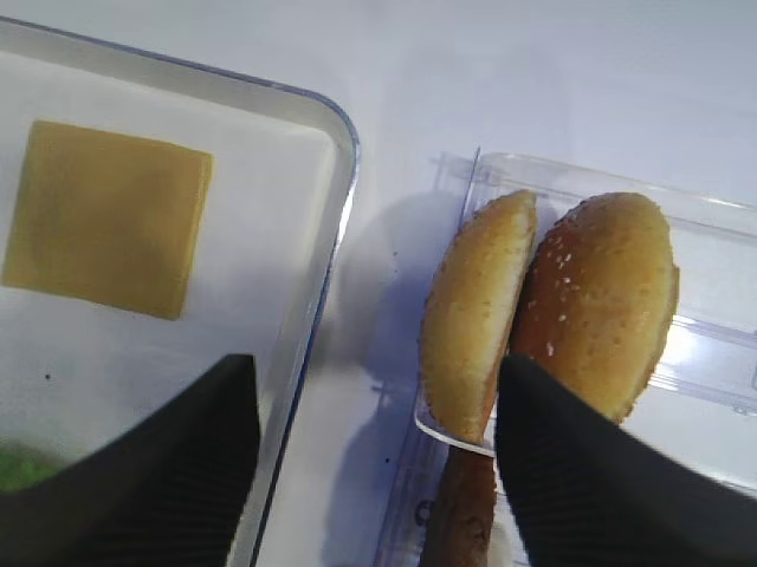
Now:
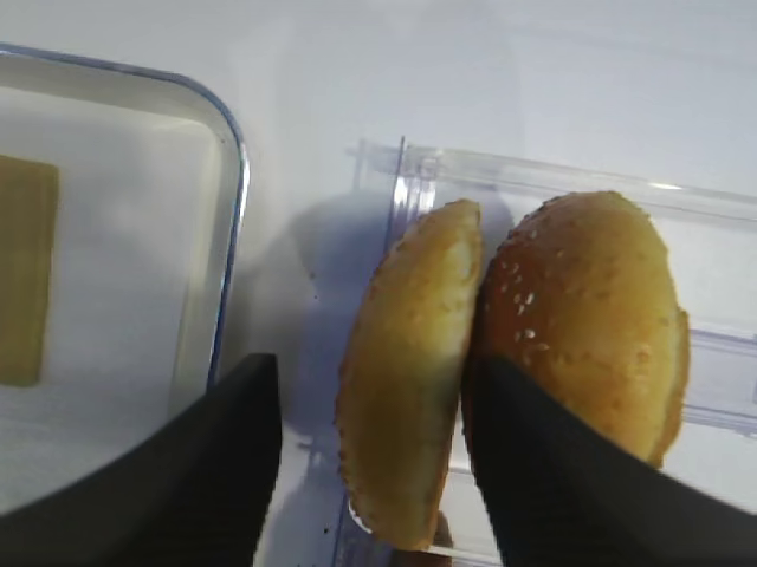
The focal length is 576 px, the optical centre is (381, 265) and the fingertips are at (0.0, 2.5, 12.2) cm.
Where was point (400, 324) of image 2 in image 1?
[477, 260]
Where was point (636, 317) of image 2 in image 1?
[641, 266]
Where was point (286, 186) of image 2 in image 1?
[381, 184]
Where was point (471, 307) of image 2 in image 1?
[526, 254]
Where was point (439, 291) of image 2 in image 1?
[505, 240]
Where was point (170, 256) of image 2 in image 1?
[290, 230]
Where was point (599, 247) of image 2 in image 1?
[619, 222]
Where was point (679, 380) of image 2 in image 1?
[668, 311]
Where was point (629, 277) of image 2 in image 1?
[638, 240]
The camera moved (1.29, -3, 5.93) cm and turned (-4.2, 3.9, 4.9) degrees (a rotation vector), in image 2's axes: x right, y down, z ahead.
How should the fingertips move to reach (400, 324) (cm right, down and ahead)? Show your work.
Same point in image 1: (477, 260)
Lens distortion: small
Without the rotation = (477, 260) rotated by (4.2, -3.9, -4.9) degrees = (435, 211)
Shift in y = 211 − 324 = -113 px
Pixels from centre = 211 − 265 = -54 px
Depth = (focal length × move down − pixels from centre × move ahead) ÷ shift = (576 × (-3) − (-54) × 5.93) ÷ (-113) = (-1728 − (-320.22)) ÷ (-113) = -1407.78 ÷ (-113) = 12.5 cm
Right of the camera = (x − centre x) × depth ÷ focal length = (400 − 381) × 12.5 ÷ 576 = 0.4 cm
Down from the camera = (y − centre y) × depth ÷ focal length = (324 − 265) × 12.5 ÷ 576 = 1.3 cm
Offset = (right, down, depth) − fingertips = (0.4, 1.3, 12.5) − (0.0, 2.5, 12.2) = (0.4, -1.2, 0.3) cm
Is that point where the fingertips would close? maybe
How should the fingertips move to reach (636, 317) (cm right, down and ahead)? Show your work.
Same point in image 1: (641, 266)
Lens distortion: small
Without the rotation = (641, 266) rotated by (4.2, -3.9, -4.9) degrees = (593, 204)
Shift in y = 204 − 317 = -113 px
Pixels from centre = 204 − 265 = -61 px
Depth = (focal length × move down − pixels from centre × move ahead) ÷ shift = (576 × (-3) − (-61) × 5.93) ÷ (-113) = (-1728 − (-361.73)) ÷ (-113) = -1366.27 ÷ (-113) = 12.1 cm
Right of the camera = (x − centre x) × depth ÷ focal length = (636 − 381) × 12.1 ÷ 576 = 5.4 cm
Down from the camera = (y − centre y) × depth ÷ focal length = (317 − 265) × 12.1 ÷ 576 = 1.1 cm
Offset = (right, down, depth) − fingertips = (5.4, 1.1, 12.1) − (0.0, 2.5, 12.2) = (5.4, -1.4, -0.1) cm
Is that point where the fingertips would close? no
